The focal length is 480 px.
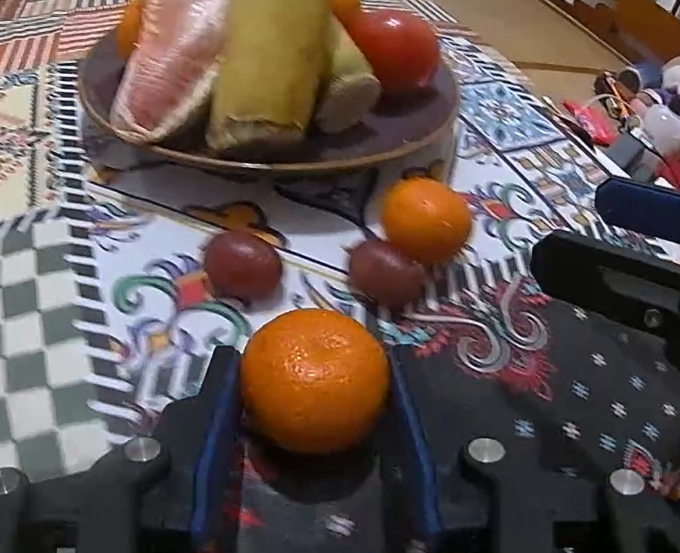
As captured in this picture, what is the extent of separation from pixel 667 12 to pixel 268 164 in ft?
4.51

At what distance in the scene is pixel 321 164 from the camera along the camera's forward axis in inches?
6.60

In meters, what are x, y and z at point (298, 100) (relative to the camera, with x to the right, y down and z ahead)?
(-0.014, -0.061, 0.159)

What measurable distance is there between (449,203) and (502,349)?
55 mm

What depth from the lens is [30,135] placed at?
0.639ft

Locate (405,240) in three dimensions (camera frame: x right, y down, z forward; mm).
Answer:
(22, -12, 161)

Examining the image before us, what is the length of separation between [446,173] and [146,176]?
0.14 m

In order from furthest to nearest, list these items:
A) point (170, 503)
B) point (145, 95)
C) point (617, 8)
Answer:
point (617, 8) → point (145, 95) → point (170, 503)

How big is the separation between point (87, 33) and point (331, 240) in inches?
27.71

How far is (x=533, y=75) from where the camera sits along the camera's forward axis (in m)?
0.81

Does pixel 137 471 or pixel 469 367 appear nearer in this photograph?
pixel 137 471

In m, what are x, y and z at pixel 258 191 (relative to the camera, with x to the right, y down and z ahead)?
(-0.033, -0.035, 0.193)

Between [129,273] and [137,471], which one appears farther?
[129,273]

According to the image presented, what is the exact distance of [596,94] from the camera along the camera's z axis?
840mm

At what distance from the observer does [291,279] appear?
6.54 inches

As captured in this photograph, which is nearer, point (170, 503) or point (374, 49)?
point (170, 503)

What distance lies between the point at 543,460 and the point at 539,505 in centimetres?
8.0

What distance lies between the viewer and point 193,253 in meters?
0.17

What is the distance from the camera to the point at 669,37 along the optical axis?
0.96 metres

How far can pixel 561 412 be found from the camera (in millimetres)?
148

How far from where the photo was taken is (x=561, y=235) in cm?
11.9

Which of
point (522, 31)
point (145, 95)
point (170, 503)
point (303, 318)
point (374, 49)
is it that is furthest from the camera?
point (522, 31)

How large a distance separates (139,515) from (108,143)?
0.602 ft
